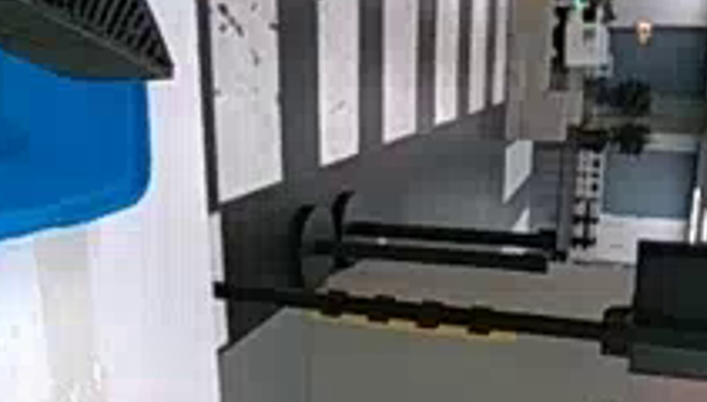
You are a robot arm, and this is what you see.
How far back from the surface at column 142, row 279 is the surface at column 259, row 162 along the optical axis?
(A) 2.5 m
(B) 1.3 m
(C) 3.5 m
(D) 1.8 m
D
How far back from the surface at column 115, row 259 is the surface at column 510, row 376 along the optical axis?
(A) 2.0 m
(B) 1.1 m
A
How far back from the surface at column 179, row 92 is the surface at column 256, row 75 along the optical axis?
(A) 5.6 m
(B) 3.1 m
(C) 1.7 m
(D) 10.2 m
C
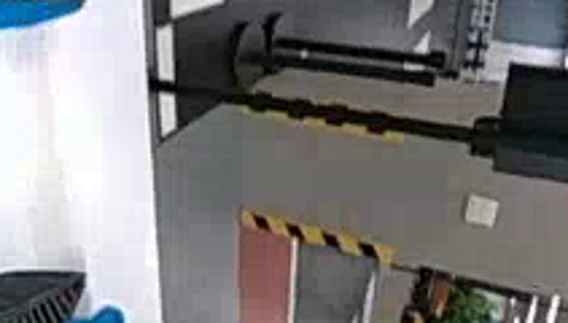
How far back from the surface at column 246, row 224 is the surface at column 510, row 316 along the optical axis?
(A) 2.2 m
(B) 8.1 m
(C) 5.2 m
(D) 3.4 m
B
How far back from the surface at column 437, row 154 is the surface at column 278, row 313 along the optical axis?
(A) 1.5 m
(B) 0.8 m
A
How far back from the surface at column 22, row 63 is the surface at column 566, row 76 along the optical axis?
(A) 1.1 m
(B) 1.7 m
A
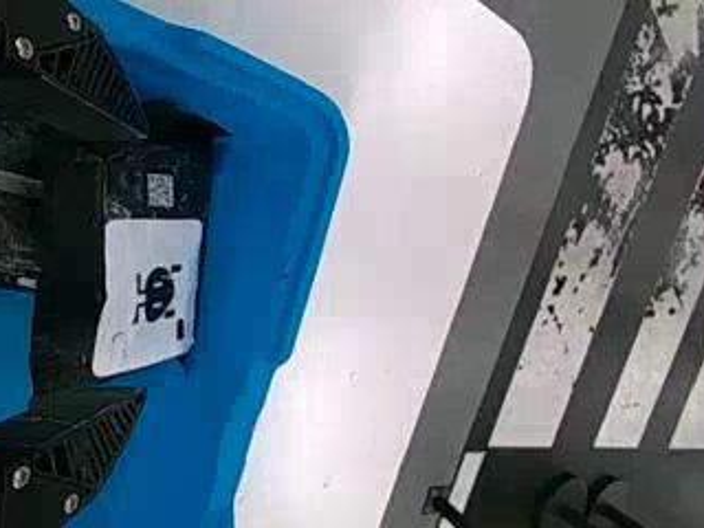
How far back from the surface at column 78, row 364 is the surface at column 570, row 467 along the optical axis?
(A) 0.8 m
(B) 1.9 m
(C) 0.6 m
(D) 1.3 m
B
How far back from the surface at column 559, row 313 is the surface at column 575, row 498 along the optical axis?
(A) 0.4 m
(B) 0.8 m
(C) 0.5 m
A
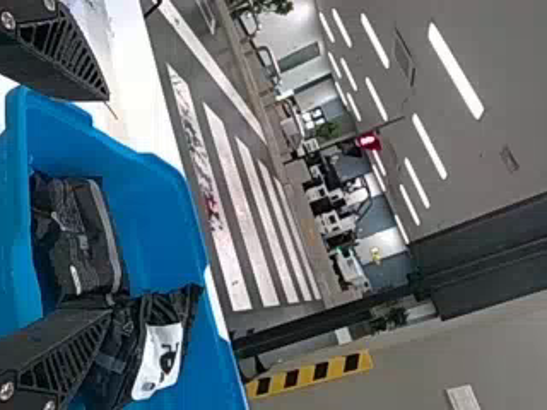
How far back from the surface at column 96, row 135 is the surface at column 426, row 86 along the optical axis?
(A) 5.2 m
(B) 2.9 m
A
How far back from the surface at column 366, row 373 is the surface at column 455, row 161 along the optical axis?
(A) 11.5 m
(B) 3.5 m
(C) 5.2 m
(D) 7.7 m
B
